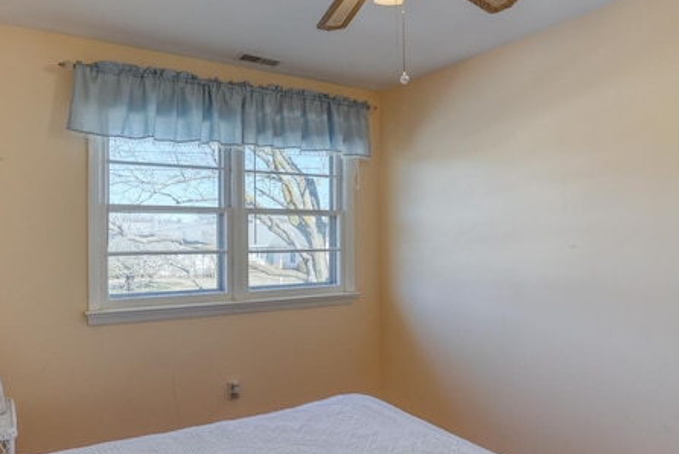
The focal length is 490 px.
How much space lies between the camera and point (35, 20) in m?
2.31

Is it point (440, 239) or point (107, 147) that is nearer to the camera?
point (107, 147)

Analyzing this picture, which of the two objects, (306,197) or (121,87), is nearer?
(121,87)

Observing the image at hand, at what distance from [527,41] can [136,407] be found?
9.44 feet

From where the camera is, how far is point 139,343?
2.66 m

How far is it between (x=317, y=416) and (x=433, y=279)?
1537 mm

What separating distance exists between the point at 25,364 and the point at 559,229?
2.76 metres

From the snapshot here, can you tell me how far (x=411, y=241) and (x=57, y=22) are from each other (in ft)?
7.84

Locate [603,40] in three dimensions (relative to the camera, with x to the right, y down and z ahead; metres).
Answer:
(1.20, -0.85, 2.38)

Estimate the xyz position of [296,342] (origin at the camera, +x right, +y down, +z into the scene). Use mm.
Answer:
(-290, 752, 3205)

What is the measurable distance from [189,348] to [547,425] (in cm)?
196

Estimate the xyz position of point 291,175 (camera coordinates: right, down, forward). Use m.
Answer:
(-0.33, -0.34, 3.30)

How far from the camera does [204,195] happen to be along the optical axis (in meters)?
2.96

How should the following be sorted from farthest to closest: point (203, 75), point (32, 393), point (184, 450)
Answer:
1. point (203, 75)
2. point (32, 393)
3. point (184, 450)

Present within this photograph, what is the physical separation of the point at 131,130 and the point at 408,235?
186 cm

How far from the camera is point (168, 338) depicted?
2751 millimetres

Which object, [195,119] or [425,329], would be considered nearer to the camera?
[195,119]

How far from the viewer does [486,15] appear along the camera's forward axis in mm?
2413

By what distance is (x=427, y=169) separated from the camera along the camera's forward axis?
327cm

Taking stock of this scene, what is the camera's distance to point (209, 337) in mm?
2881

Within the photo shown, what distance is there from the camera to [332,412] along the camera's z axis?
1.95 m

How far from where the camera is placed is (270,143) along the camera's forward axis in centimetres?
305

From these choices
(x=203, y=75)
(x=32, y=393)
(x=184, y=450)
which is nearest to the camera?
(x=184, y=450)
